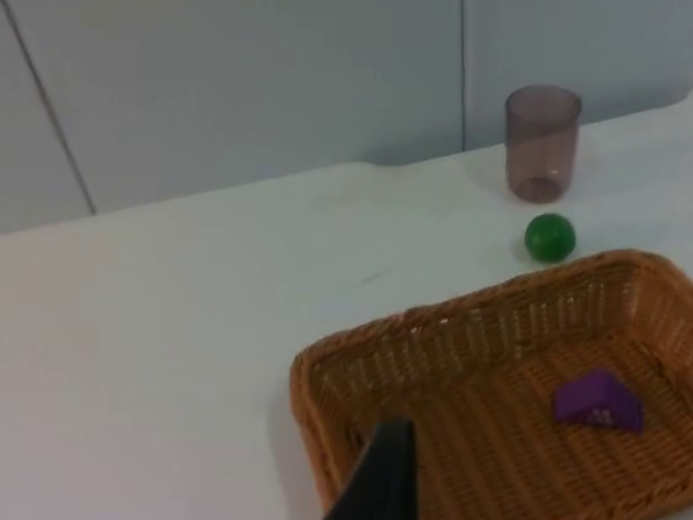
The real-world width of the block is close to 4 centimeters.
The actual length of the block is close to 6 centimeters.
The camera is separated from the block by 52 centimeters.
